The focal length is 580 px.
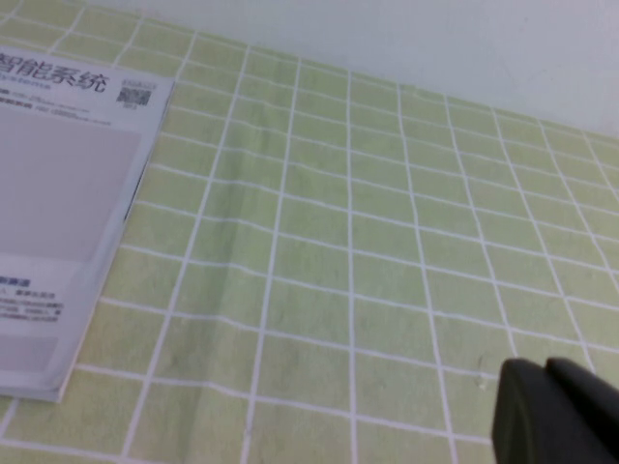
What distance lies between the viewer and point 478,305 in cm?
35.9

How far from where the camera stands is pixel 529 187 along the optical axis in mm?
484

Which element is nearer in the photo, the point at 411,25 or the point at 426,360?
the point at 426,360

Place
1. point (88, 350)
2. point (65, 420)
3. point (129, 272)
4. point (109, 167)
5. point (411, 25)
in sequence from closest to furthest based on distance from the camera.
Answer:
point (65, 420)
point (88, 350)
point (129, 272)
point (109, 167)
point (411, 25)

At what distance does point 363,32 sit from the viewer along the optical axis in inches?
21.26

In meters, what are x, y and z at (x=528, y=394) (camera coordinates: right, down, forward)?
(0.037, 0.025, 0.099)

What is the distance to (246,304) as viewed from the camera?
1.023 ft

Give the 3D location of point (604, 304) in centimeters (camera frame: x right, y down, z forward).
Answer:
(19.7, 4.0, 39.2)

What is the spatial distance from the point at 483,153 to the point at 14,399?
1.329 feet

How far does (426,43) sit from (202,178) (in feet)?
0.916

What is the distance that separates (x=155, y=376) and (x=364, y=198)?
20.5 centimetres

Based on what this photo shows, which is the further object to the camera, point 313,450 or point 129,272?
point 129,272

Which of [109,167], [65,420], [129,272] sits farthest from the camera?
[109,167]

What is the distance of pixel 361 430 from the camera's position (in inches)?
10.78

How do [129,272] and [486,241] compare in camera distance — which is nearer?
[129,272]

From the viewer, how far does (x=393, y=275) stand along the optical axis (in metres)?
0.359

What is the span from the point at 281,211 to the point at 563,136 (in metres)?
0.337

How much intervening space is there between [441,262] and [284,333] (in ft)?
0.428

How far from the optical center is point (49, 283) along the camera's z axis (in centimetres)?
28.9

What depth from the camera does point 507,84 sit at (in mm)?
568

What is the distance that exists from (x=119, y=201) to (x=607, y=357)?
30.5cm

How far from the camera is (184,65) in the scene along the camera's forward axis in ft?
1.597

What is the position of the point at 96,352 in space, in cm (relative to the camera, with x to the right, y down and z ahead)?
(-9.6, 4.9, 26.8)
